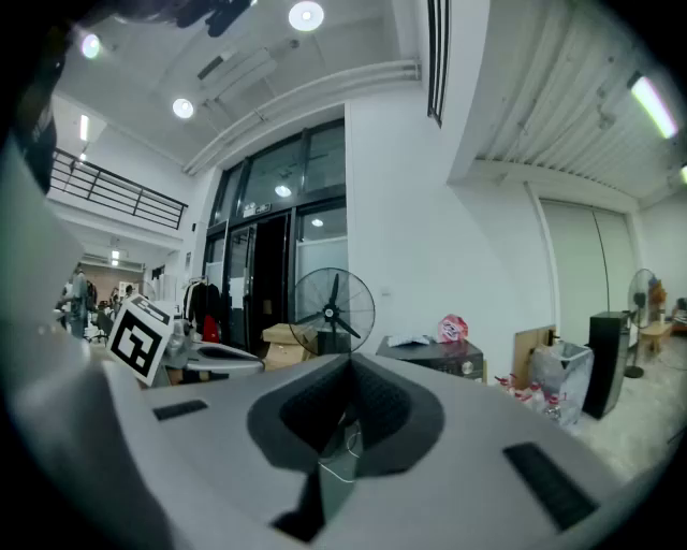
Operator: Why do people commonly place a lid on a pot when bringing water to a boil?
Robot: A lid traps heat and steam, which helps the water boil sooner.
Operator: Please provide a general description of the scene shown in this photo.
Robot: The photo is a fisheye view of a bright indoor space with white walls, ceiling lights and tall dark-framed glass doors. A grey and black gripper occupies the foreground, and fans, boxes, plastic bags and a rack of clothing stand around the room. A balcony with a dark railing is visible on the upper left.
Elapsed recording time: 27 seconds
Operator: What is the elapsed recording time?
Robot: The elapsed recording time is 27 seconds.
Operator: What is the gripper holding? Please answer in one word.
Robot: Nothing
Operator: What's the spatial distance between the point located at (436, 358) and the spot at (407, 155)? In feet, please. Reply in plain English.
Robot: Between the point located at (436, 358) and the spot at (407, 155), the distance is 7.3 ft.
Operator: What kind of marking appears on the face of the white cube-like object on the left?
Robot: A black-and-white square fiducial pattern
